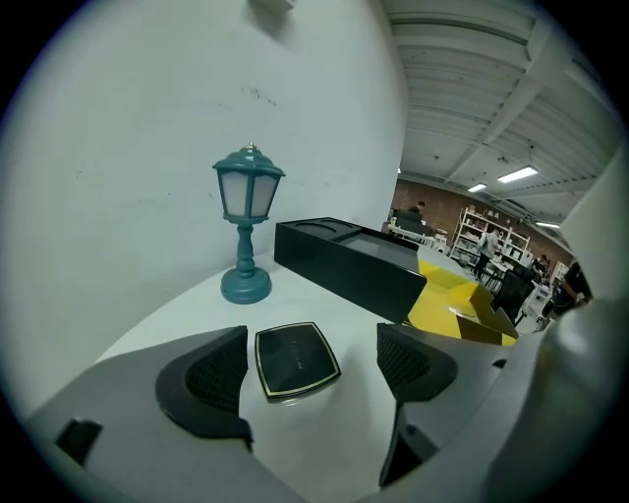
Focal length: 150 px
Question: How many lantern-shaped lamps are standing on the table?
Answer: One lamp

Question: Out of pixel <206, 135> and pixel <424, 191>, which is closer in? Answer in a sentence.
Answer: Of pixel <206, 135> and pixel <424, 191>, the lower depth value goes to pixel <206, 135>.

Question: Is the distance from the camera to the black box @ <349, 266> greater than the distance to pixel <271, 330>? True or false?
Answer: True

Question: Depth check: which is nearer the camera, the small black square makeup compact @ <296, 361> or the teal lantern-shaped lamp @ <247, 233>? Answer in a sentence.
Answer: Looking at the small black square makeup compact @ <296, 361> and the teal lantern-shaped lamp @ <247, 233>, what sits nearer the lens is the small black square makeup compact.

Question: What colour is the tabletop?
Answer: The tabletop is white.

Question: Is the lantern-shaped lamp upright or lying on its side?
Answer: The lamp is standing upright.

